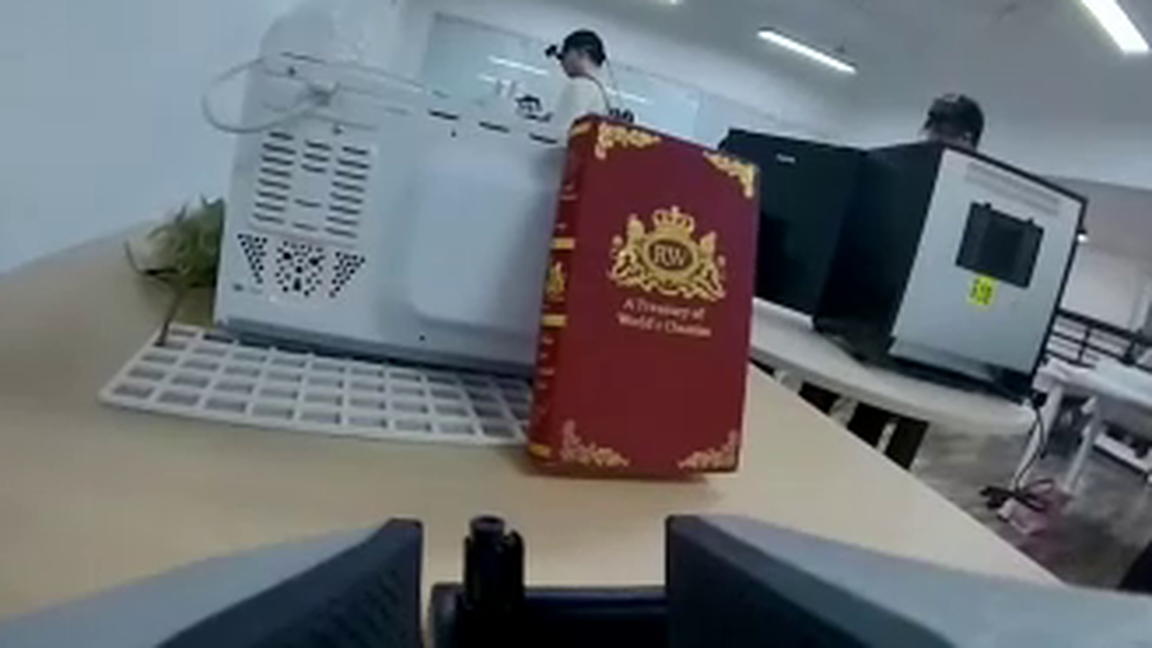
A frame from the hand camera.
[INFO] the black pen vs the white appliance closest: black pen
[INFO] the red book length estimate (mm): 280
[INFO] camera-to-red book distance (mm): 412
